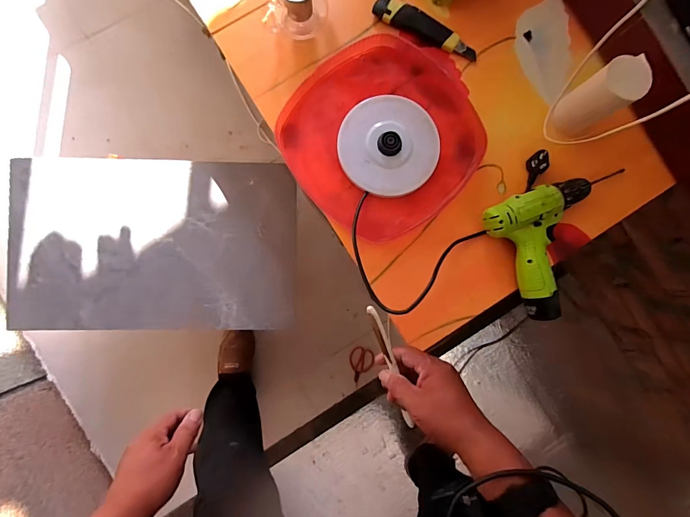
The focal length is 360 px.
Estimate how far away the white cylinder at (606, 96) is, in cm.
51.8
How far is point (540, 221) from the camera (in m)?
0.527
